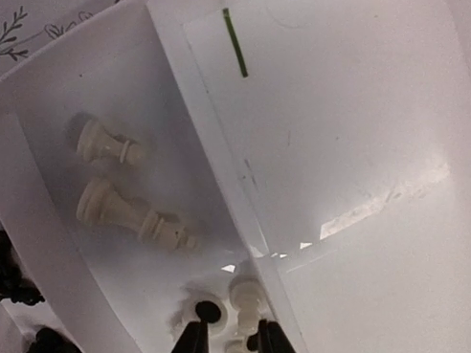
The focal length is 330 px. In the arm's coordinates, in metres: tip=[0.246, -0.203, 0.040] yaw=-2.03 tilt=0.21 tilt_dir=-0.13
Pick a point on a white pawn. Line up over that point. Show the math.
White pawn: pixel (97, 143)
Going straight down, the gripper lands at: (239, 276)
Gap right in the image ≈ -0.050 m
Gap up in the image ≈ 0.056 m
Image right, in the arm's axes = (cos(yaw), sin(yaw)) = (cos(-2.03), sin(-2.03)) = (-0.443, -0.896)
Image up, in the arm's axes = (-sin(yaw), cos(yaw)) = (0.896, -0.443)
Move = gap right × image right + gap up × image up = -0.050 × (-0.443, -0.896) + 0.056 × (0.896, -0.443) = (0.072, 0.020) m
Goal = tip + move = (0.246, -0.203) + (0.072, 0.020) = (0.318, -0.183) m
Distance to move = √(0.072² + 0.020²) = 0.075 m
Lined up before the move (within 0.02 m)? 0.075 ≥ 0.02, so no
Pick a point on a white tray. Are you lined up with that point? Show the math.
White tray: pixel (371, 153)
Going straight down, the gripper lands at: (239, 276)
Gap right in the image ≈ 0.047 m
Gap up in the image ≈ 0.051 m
Image right, in the arm's axes = (cos(yaw), sin(yaw)) = (cos(-2.03), sin(-2.03)) = (-0.443, -0.896)
Image up, in the arm's axes = (-sin(yaw), cos(yaw)) = (0.896, -0.443)
Move = gap right × image right + gap up × image up = 0.047 × (-0.443, -0.896) + 0.051 × (0.896, -0.443) = (0.025, -0.065) m
Goal = tip + move = (0.246, -0.203) + (0.025, -0.065) = (0.271, -0.268) m
Distance to move = √(0.025² + (-0.065)²) = 0.070 m
Lined up (within 0.02 m)? 0.070 ≥ 0.02, so no
